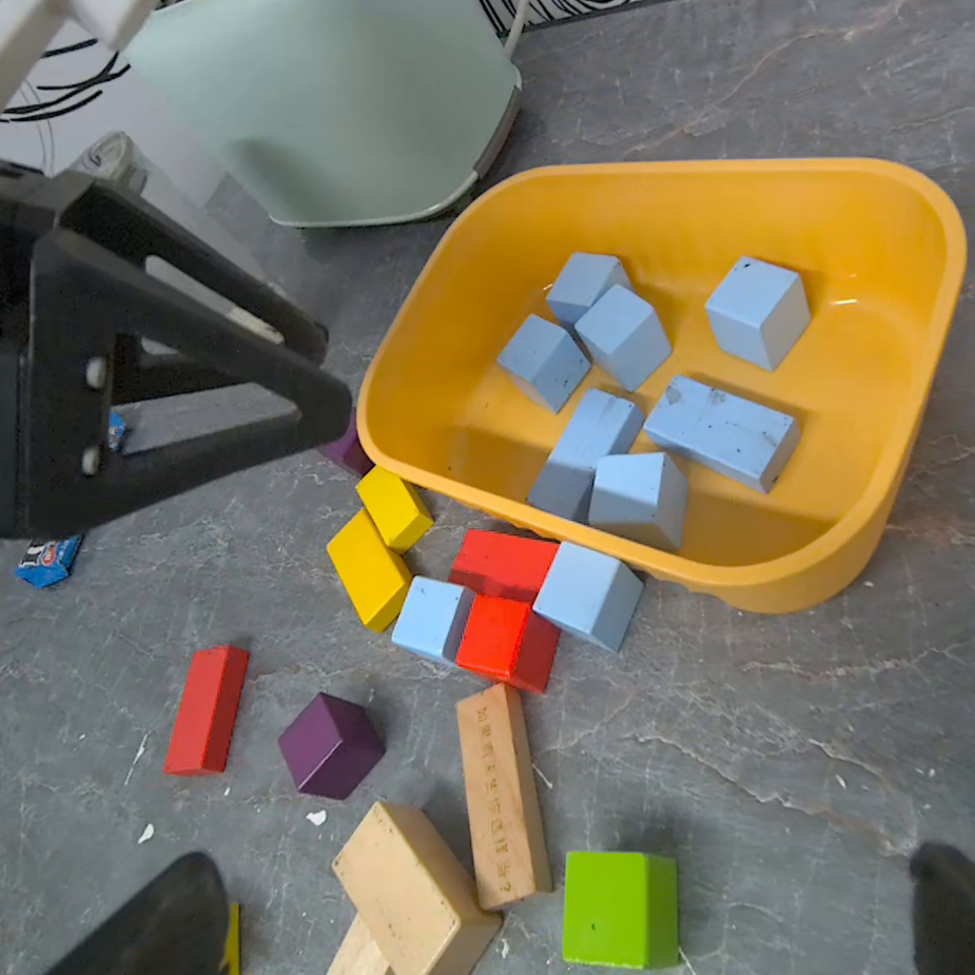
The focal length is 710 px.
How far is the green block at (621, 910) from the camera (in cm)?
23.2
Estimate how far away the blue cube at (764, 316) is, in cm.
30.5
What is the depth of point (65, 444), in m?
0.16
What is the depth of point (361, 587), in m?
0.36
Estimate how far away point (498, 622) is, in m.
0.29
